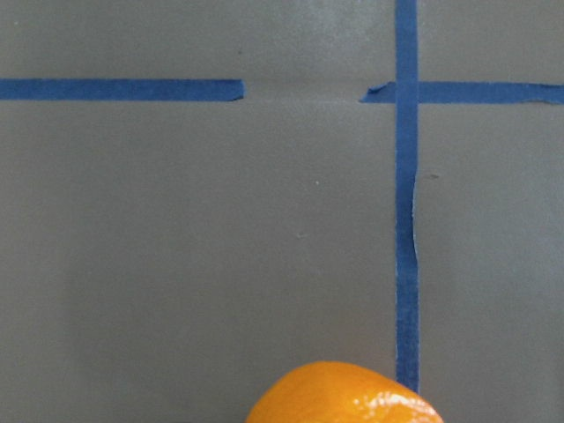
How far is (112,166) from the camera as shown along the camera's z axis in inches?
7.39

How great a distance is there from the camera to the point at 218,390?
7.14 inches

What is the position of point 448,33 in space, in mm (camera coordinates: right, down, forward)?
(79, -84, 193)

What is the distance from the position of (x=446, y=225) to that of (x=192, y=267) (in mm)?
118

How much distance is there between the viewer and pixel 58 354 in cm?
18.2

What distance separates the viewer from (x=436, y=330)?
0.603 feet

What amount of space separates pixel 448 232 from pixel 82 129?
0.576 ft

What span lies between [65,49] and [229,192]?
0.339 feet

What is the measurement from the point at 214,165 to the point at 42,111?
0.085 meters

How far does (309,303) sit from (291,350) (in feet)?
0.073

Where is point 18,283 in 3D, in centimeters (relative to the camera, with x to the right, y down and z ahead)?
(-12.0, 3.3, 18.4)

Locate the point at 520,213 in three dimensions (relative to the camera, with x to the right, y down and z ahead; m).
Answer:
(0.109, 0.002, 0.186)

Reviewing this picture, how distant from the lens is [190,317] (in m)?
0.183

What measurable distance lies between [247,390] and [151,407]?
43mm

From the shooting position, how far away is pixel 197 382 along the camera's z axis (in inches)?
7.15

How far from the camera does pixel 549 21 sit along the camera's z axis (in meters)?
0.193

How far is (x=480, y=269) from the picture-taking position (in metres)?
0.185

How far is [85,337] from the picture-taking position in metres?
0.182
